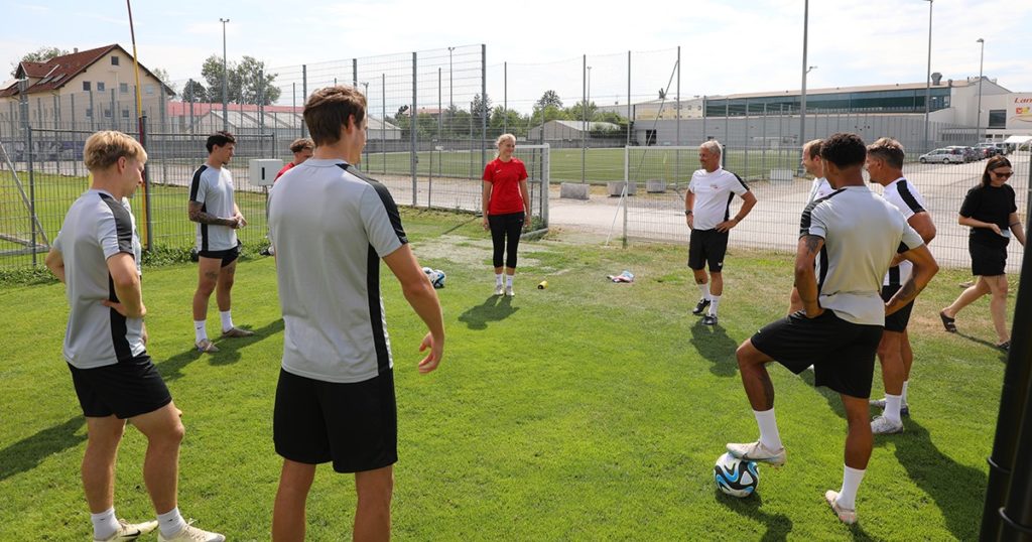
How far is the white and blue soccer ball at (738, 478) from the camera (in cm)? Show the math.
Edge pixels: (731, 453), (731, 496)
True size ≈ 23.7 cm
Apparent size = 496 − 453 = 43 px
Focal length ≈ 690 px
Distance = focal length × true size ÷ apparent size = 690 × 23.7 ÷ 43 = 380.3 cm
